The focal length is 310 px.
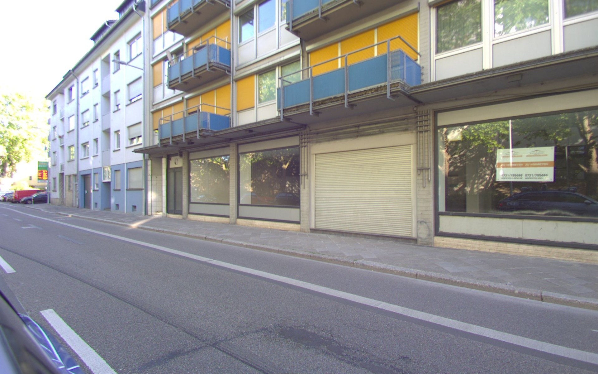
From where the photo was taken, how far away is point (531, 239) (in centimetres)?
655

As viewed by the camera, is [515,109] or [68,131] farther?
[68,131]

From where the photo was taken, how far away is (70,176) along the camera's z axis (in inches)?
1218

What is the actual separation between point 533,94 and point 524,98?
165mm

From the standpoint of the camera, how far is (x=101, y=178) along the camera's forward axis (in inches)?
970

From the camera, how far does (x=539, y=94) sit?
253 inches

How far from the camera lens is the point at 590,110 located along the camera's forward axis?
6233mm

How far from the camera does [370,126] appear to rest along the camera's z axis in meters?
8.99

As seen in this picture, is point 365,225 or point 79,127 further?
point 79,127

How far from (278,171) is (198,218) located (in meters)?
7.15

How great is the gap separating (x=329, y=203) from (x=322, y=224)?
2.40 feet

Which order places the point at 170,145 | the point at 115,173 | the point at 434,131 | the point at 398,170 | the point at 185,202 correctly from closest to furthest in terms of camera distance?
the point at 434,131, the point at 398,170, the point at 170,145, the point at 185,202, the point at 115,173

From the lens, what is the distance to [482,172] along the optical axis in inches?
468

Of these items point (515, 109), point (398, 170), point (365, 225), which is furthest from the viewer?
point (365, 225)

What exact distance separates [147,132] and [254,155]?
8.92 meters

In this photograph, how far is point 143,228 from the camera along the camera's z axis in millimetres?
13679

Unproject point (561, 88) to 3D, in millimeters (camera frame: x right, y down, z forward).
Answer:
(5292, -1874, 6150)

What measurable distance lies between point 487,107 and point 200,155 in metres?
12.0

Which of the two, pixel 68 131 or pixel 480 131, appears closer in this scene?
pixel 480 131

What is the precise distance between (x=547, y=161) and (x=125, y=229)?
592 inches

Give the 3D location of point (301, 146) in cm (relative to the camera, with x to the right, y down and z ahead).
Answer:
(22, -129, 1059)

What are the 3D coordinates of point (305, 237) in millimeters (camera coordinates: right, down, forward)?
(340, 1553, 9744)

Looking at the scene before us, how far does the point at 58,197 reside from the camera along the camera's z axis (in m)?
34.4
